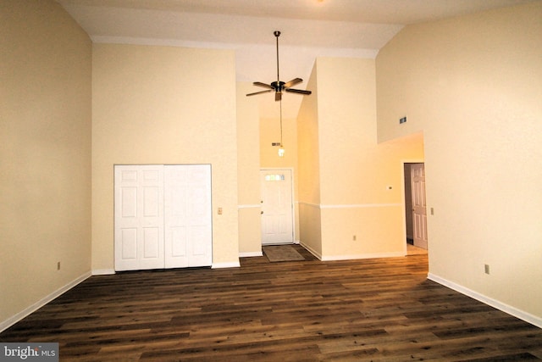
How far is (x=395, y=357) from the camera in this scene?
2381 mm

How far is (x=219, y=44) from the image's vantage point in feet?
18.1

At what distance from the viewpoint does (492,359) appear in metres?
2.34

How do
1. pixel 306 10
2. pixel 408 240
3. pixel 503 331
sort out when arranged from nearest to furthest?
1. pixel 503 331
2. pixel 306 10
3. pixel 408 240

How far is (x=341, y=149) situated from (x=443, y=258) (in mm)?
2808

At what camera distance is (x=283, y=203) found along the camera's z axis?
7.92 metres

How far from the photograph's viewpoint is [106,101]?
17.0 feet

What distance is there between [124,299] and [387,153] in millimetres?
5679

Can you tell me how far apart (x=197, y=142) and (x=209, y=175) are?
685mm

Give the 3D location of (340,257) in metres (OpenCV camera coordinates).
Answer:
(1.50, 1.63, 5.83)

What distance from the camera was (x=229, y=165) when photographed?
5.52 metres

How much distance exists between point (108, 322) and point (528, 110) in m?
5.33

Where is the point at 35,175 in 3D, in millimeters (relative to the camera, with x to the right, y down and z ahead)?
(-3108, -67, 3584)

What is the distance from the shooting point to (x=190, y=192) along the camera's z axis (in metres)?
5.43

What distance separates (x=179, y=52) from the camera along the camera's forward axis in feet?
17.9

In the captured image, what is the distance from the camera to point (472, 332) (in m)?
2.80

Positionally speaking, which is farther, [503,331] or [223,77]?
[223,77]

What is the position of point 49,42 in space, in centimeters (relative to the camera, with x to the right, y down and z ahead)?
(-321, -200, 394)

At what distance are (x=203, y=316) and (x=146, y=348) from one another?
78 centimetres

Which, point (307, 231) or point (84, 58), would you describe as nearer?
point (84, 58)

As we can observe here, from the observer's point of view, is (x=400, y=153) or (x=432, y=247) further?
(x=400, y=153)

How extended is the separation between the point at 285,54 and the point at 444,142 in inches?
144

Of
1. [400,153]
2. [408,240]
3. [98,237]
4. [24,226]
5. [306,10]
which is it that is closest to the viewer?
[24,226]
